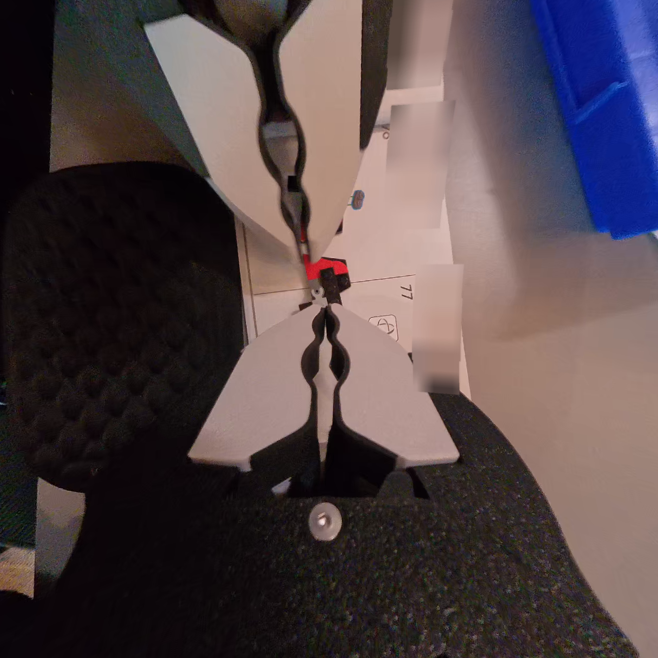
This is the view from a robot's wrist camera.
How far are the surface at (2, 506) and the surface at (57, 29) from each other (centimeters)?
Around 32.4 cm.

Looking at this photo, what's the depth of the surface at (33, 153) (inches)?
The depth is 6.7 in.

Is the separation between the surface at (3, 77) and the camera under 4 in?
no

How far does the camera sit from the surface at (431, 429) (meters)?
Looks like 0.070 m.

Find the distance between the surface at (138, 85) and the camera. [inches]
Approximately 3.4 in.

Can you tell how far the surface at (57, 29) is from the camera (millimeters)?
Roughly 172 mm from the viewpoint.

